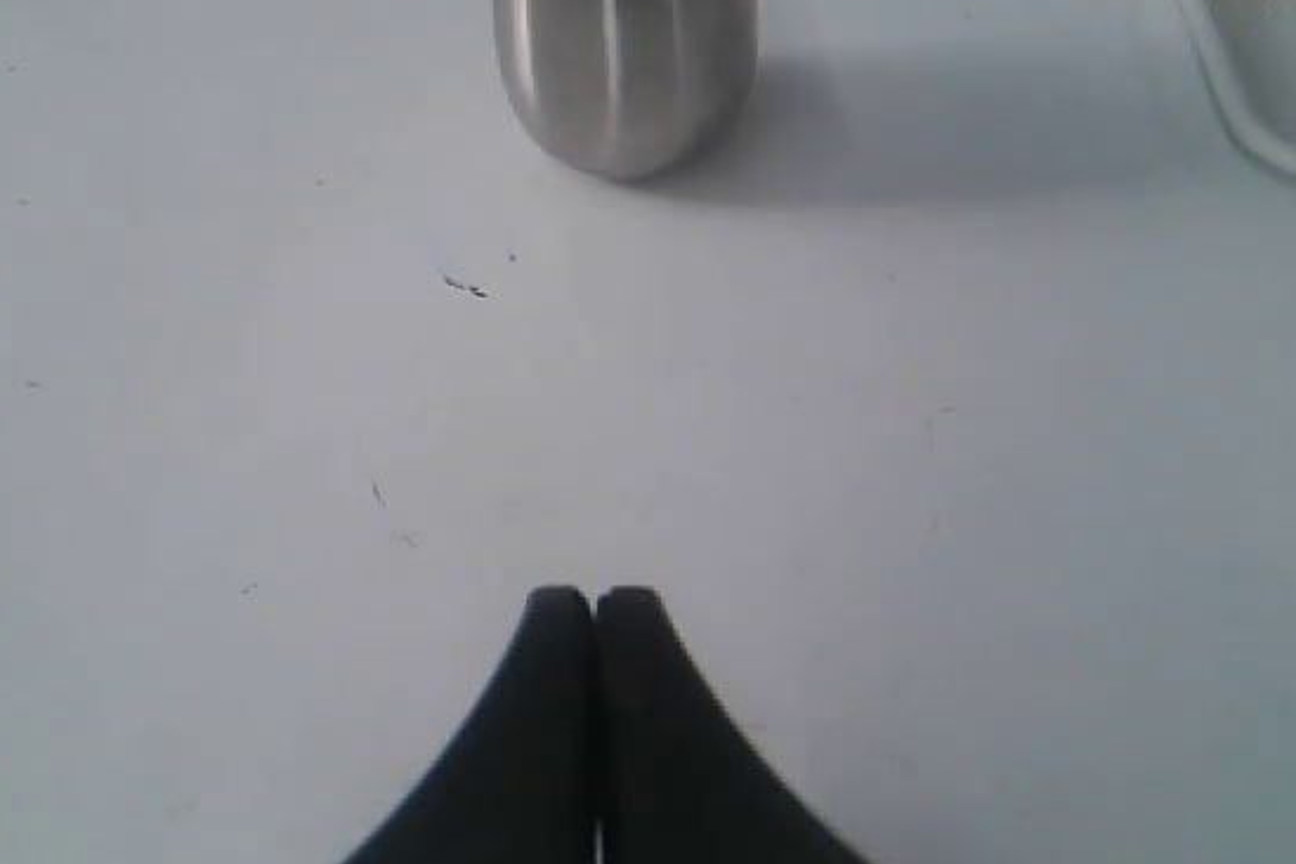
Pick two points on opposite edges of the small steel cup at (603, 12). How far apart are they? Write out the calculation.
Actual span: about 6.9 cm
Opposite edges: (495, 17), (755, 7)
Span in the image = sqrt((755 - 495)^2 + (17 - 7)^2) = 260 px
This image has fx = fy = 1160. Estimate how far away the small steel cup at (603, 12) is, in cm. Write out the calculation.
Depth = focal length * actual span / span in the image = 1160 * 6.9 / 260 = 30.8 cm
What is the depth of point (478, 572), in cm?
25.7
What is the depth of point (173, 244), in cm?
34.5
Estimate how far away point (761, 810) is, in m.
0.08
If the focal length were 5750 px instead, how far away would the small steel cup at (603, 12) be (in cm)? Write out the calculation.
Depth = focal length * actual span / span in the image = 5750 * 6.9 / 260 = 152.6 cm
